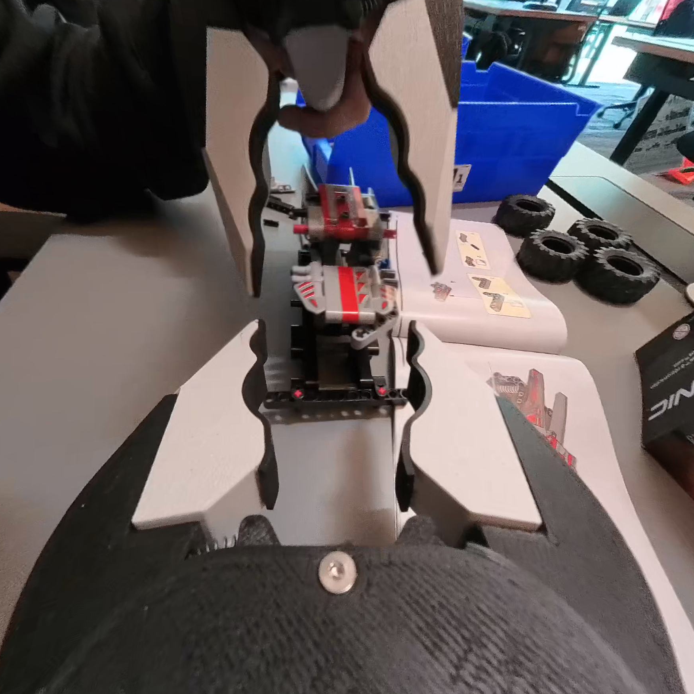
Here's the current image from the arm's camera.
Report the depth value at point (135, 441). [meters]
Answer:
0.074 m
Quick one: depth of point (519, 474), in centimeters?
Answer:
7.0 cm
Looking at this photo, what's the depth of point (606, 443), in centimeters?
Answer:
19.3 cm
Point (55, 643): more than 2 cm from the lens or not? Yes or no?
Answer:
yes
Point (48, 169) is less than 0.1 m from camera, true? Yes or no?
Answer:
no
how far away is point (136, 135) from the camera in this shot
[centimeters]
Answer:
23.9 cm
